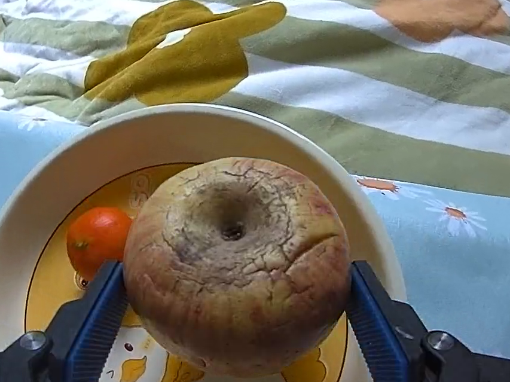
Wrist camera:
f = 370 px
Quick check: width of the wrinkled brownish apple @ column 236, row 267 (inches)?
2.5 in
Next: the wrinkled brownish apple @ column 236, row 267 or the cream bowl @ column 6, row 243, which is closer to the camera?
the wrinkled brownish apple
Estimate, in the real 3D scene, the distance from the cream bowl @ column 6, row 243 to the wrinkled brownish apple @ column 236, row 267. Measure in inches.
5.6 in
